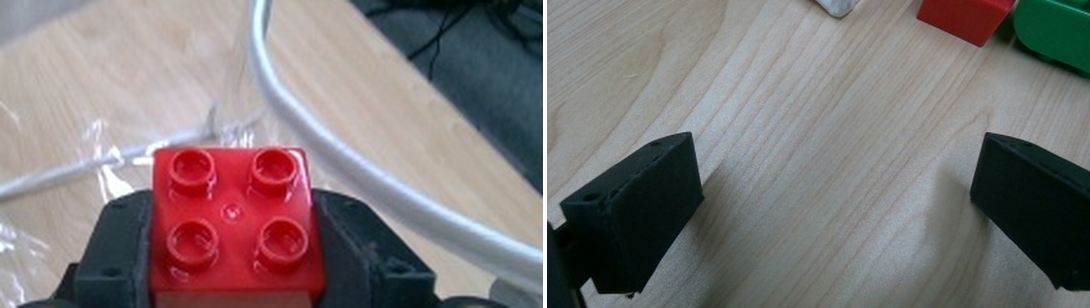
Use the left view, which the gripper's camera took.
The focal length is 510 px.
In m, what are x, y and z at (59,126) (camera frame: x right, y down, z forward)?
(-0.151, -0.021, 0.351)

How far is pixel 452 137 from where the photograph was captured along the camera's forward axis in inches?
17.33

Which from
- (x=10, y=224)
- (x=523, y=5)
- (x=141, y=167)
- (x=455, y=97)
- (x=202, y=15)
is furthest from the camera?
(x=523, y=5)

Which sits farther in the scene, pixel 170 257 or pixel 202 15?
pixel 202 15

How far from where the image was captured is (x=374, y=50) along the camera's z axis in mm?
486

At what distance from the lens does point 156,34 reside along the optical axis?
0.434 m

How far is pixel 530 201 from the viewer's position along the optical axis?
16.45 inches

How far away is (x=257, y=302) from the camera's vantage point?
0.302 ft

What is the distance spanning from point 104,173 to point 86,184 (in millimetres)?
16

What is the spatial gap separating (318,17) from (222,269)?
435 mm

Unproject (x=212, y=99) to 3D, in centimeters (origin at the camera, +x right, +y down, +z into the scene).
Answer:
(-4.7, -4.2, 40.2)

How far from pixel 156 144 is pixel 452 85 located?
1368 mm

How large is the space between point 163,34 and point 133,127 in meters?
0.109

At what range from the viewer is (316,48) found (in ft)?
1.540

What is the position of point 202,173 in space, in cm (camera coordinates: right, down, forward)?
(-1.5, 0.4, 10.8)

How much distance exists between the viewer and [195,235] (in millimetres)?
93

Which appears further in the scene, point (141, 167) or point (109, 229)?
point (141, 167)

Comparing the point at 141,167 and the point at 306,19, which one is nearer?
the point at 141,167

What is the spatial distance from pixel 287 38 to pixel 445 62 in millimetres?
1279

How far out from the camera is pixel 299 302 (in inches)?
3.68

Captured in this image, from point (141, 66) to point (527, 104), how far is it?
1.453 metres

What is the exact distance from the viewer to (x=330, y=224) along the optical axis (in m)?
0.092

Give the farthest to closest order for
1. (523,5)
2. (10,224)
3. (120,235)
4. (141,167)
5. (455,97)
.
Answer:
(523,5)
(455,97)
(141,167)
(10,224)
(120,235)
